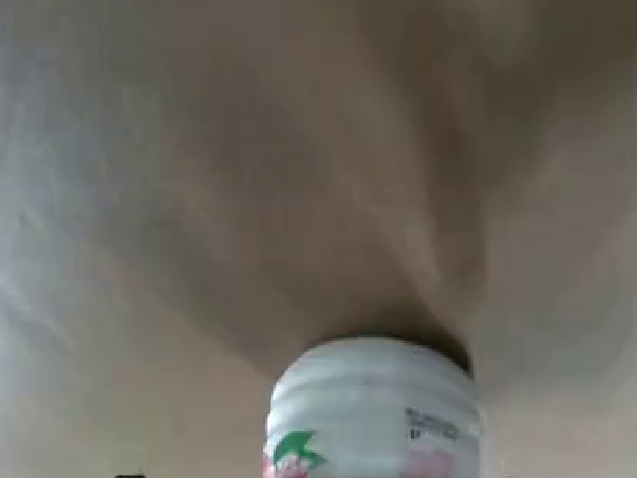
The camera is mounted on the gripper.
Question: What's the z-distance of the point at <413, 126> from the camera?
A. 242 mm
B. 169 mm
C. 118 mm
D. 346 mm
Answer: C. 118 mm

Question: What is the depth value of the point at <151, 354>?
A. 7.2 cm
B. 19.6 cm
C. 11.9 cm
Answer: B. 19.6 cm

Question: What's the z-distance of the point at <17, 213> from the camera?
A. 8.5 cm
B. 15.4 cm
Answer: B. 15.4 cm

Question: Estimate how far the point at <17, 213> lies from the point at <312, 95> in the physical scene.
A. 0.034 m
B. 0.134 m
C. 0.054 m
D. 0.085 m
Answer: D. 0.085 m

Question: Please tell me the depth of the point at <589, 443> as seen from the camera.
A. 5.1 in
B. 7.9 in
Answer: B. 7.9 in

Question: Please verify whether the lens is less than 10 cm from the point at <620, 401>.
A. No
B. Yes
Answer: A. No

